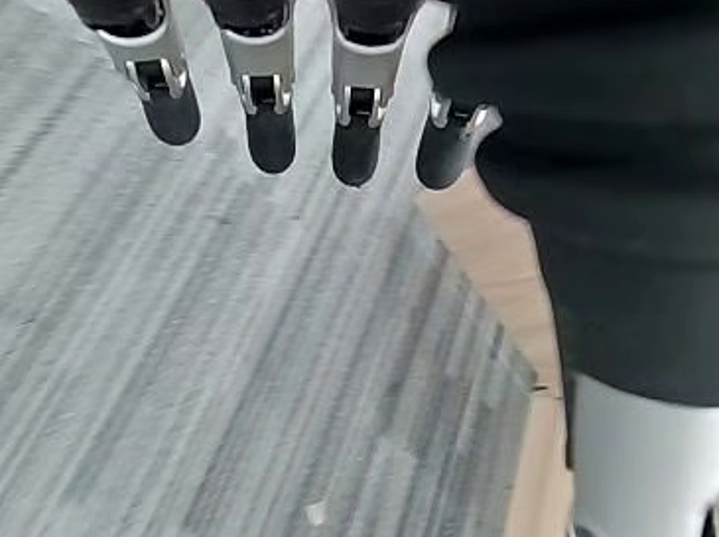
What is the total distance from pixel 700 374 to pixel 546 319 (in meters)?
0.891

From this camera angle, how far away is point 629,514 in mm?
79

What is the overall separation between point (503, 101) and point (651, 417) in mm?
39

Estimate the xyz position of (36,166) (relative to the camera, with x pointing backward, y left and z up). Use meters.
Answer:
(-0.622, 0.333, 0.105)

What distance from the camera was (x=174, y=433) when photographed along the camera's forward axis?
631 mm

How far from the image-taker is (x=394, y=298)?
0.894 m

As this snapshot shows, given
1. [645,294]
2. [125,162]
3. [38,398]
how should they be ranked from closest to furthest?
[645,294] → [38,398] → [125,162]

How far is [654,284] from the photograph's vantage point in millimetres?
63

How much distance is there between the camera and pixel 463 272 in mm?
999

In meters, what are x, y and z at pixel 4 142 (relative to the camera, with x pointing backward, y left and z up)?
(-0.608, 0.357, 0.126)

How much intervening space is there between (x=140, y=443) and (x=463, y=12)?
62.6 cm

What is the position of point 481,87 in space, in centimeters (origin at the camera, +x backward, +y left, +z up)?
(-6.6, -1.2, 1.8)

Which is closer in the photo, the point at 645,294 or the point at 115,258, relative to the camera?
the point at 645,294

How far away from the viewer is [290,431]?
2.375 ft

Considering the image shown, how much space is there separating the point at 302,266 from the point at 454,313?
0.286 meters

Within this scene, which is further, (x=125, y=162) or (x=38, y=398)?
(x=125, y=162)

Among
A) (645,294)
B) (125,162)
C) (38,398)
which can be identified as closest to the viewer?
(645,294)

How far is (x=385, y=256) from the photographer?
904 millimetres

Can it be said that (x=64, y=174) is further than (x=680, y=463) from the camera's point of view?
Yes

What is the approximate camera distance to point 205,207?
28.96 inches

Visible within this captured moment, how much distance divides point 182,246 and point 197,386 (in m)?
0.163

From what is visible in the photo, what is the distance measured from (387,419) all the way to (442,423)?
4.25 inches

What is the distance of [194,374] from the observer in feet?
2.182
